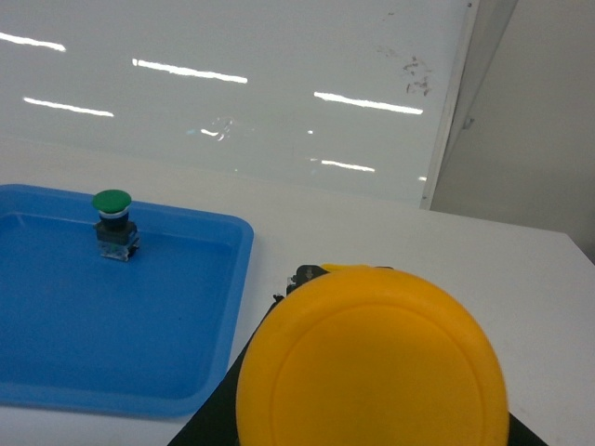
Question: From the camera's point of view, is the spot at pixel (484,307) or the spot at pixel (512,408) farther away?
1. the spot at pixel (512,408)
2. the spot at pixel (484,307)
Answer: 2. the spot at pixel (484,307)

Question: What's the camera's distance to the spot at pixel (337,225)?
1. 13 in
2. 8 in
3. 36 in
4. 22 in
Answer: 4. 22 in

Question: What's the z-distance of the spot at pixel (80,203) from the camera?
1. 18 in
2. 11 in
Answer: 1. 18 in

